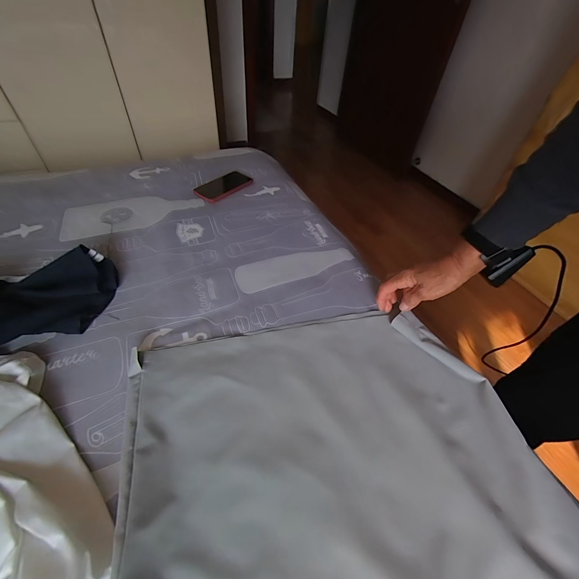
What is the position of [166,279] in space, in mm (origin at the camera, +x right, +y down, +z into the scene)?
(-242, -20, 556)

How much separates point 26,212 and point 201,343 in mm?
578

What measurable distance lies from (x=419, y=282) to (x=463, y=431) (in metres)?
0.216

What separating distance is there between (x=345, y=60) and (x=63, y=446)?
2.923 meters

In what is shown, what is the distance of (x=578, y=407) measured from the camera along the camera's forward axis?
17.53 inches

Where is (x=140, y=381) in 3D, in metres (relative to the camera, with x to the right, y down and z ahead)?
(-0.216, 0.134, 0.411)

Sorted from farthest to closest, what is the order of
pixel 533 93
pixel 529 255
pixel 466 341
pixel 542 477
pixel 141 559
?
pixel 533 93, pixel 466 341, pixel 529 255, pixel 542 477, pixel 141 559

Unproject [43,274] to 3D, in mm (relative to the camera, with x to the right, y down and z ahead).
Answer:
(-419, -25, 482)

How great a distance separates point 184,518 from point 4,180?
865mm

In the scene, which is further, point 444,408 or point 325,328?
point 325,328

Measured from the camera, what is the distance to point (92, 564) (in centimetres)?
27.0

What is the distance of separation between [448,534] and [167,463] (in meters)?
0.332

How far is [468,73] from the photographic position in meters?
1.426

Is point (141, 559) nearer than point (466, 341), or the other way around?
point (141, 559)

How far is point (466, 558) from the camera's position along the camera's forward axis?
0.297m

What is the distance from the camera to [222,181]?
0.804 metres

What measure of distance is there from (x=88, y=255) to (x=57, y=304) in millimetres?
100

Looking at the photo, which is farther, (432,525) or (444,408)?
(444,408)

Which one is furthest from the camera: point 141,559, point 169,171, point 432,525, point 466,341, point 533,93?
point 533,93

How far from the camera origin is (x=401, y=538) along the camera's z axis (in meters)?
0.307

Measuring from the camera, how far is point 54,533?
0.283 meters

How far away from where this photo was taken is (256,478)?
350mm

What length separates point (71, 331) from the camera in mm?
459
